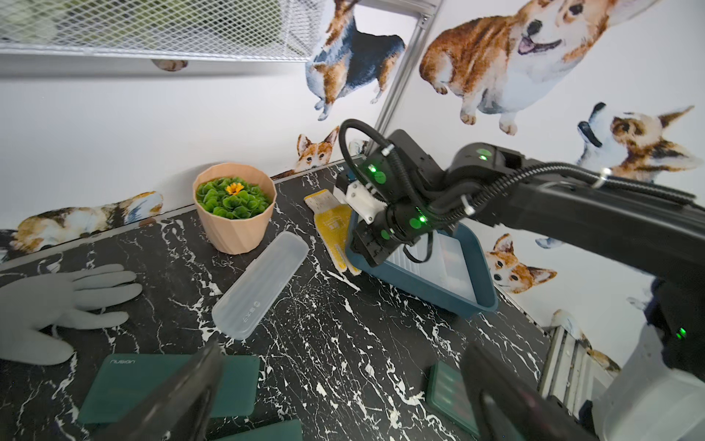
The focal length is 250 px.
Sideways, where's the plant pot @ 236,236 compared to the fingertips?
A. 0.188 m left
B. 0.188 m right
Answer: A
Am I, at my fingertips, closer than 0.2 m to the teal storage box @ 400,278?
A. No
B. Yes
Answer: A
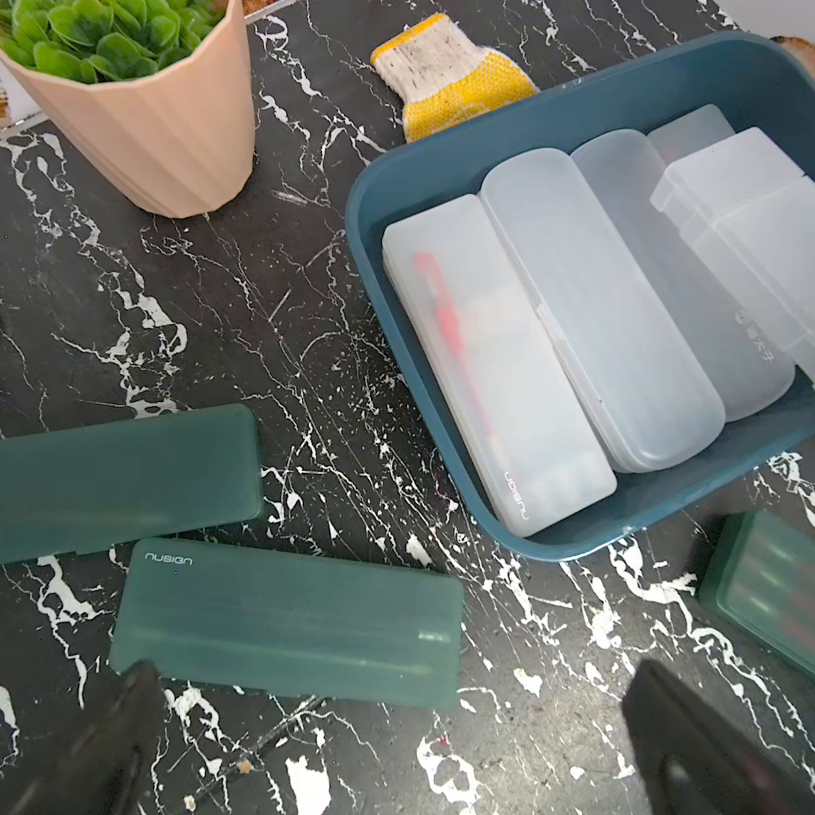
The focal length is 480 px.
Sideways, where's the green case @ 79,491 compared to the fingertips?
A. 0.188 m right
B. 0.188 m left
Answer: B
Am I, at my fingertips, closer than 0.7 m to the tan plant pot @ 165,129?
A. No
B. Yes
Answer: B
